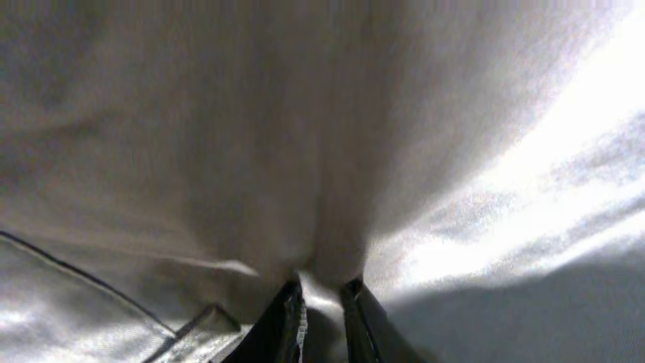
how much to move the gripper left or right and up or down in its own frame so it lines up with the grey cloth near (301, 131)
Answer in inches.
left 0.2, then up 1.9
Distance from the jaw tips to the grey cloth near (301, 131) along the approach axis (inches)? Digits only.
0.3
